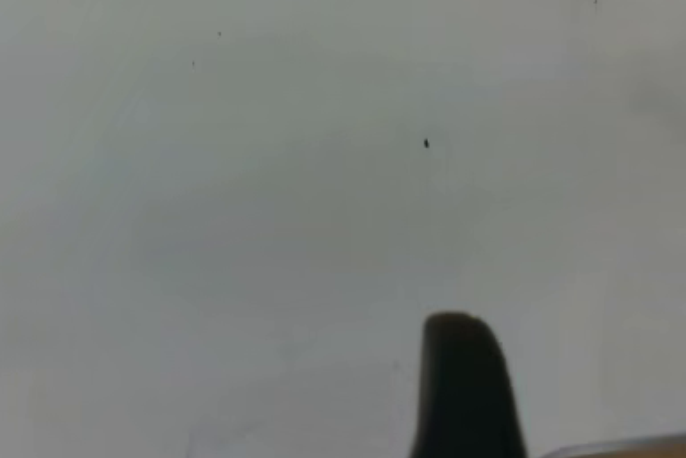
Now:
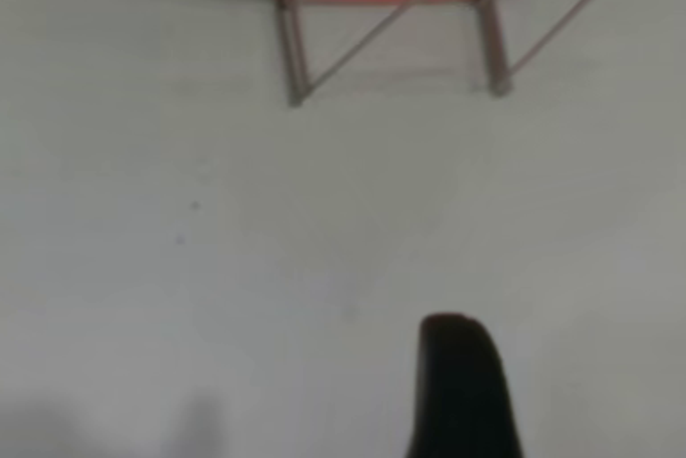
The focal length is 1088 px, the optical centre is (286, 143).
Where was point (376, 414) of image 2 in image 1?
[565, 102]
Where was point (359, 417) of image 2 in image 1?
[551, 105]
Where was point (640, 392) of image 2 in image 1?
out of view
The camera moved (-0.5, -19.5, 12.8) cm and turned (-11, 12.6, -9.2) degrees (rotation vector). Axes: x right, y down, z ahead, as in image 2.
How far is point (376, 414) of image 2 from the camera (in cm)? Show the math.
Same point in image 1: (565, 102)
Lens distortion: small
Corrected for the turn = (565, 102) rotated by (11, -12.6, 9.2) degrees = (343, -80)
Shift in y = -80 - 414 = -494 px
Pixels from centre = -80 - 143 = -223 px
Depth = (focal length * move down - pixels from centre * move ahead) / shift = (1088 * (-19.5) - (-223) * 12.8) / (-494) = (-21216 - (-2854.4)) / (-494) = -18361.6 / (-494) = 37.2 cm
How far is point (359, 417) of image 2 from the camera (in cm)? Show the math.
Same point in image 1: (551, 105)
Lens distortion: small
Corrected for the turn = (551, 105) rotated by (11, -12.6, 9.2) degrees = (329, -80)
Shift in y = -80 - 417 = -497 px
Pixels from centre = -80 - 143 = -223 px
Depth = (focal length * move down - pixels from centre * move ahead) / shift = (1088 * (-19.5) - (-223) * 12.8) / (-497) = (-21216 - (-2854.4)) / (-497) = -18361.6 / (-497) = 36.9 cm
